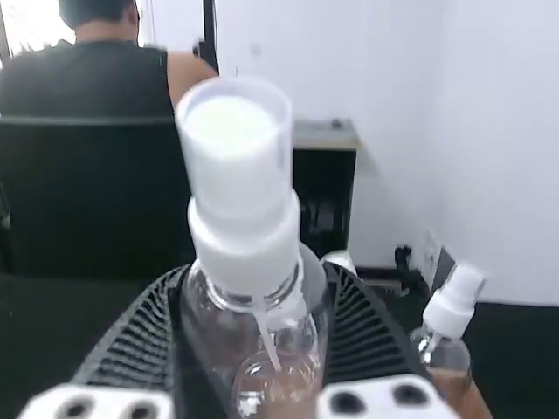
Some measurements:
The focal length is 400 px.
Depth estimate for the spot at pixel (180, 24), please.
1.47 metres, roughly.
How far back from the lens is the capped bottle at pixel (447, 307)?
That's 0.29 metres.
distance from the capped bottle at pixel (447, 307) to the spot at pixel (424, 156)?
Looks like 1.24 metres.
Using depth, how far is the spot at pixel (512, 145) from the spot at pixel (362, 244)?
Best guess: 0.83 metres.
How far is the spot at pixel (471, 146) from where the picture was taken?
It's roughly 1.14 metres from the lens.
Say the depth of the spot at pixel (376, 104).
Its depth is about 1.48 metres.
Need the farther of the spot at pixel (100, 316) and the spot at pixel (362, 244) from the camera.
The spot at pixel (362, 244) is further.
please estimate depth for the spot at pixel (512, 145)
Approximately 0.97 metres.
